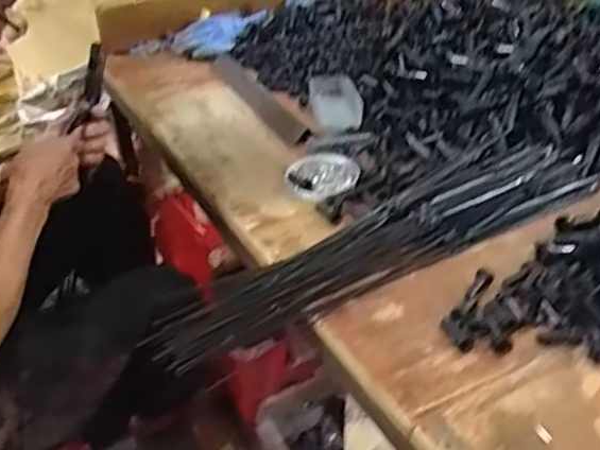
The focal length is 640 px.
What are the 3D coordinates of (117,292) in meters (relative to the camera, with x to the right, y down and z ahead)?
(-0.237, 0.088, 0.826)

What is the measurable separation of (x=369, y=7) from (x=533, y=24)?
26.9cm

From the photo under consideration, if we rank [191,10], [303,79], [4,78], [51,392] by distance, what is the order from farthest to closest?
[4,78]
[191,10]
[303,79]
[51,392]

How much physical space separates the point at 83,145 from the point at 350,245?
1.375ft

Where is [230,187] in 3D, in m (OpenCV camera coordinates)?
(-0.084, -0.046, 0.777)

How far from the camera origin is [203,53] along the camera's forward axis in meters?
1.099

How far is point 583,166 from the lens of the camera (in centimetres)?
76.7

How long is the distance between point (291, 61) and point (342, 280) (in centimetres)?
51.4

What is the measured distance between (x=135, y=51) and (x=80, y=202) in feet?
0.954

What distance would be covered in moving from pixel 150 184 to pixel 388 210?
24.66 inches

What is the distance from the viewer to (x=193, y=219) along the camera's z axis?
44.44 inches

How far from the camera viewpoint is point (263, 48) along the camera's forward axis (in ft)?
3.573

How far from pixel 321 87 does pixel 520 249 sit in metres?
0.424

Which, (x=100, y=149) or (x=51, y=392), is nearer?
(x=51, y=392)

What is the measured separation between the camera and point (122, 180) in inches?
46.03

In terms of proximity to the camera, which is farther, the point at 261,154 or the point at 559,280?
the point at 261,154

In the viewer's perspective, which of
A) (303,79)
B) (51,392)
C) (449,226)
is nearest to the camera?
(449,226)

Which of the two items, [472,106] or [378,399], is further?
[472,106]

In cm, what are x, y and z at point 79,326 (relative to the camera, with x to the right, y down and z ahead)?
(-27.8, 12.8, 80.2)

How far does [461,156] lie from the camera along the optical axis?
0.789 metres

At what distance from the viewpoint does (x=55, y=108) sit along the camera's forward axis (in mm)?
1279

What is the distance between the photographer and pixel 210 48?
1104 millimetres

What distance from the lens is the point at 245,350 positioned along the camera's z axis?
0.919m
